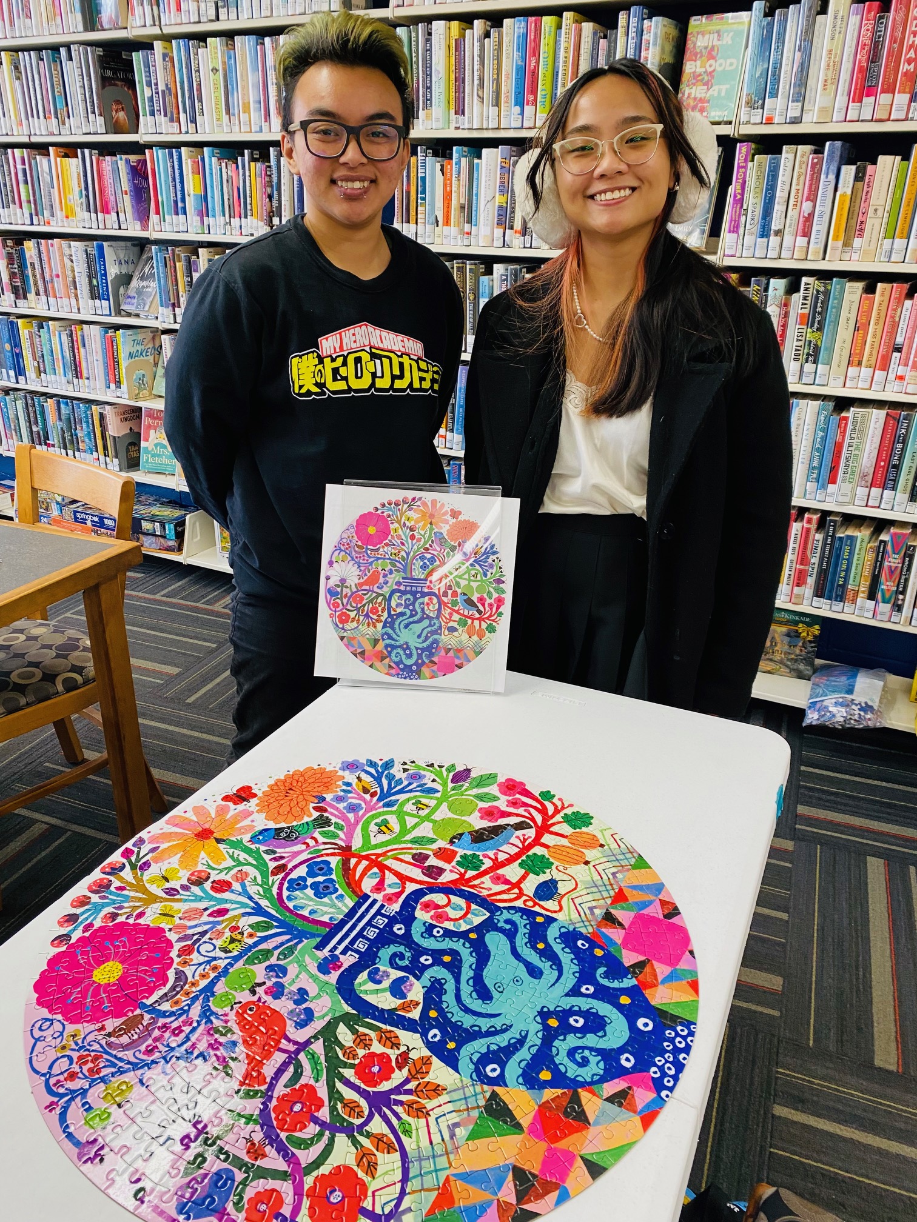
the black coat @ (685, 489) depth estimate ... 1.41 meters.
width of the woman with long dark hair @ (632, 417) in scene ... 0.41 meters.
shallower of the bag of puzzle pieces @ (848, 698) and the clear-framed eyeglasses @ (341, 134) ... The clear-framed eyeglasses.
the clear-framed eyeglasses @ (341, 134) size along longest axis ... 0.15 meters.
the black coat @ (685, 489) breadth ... 0.43 meters.
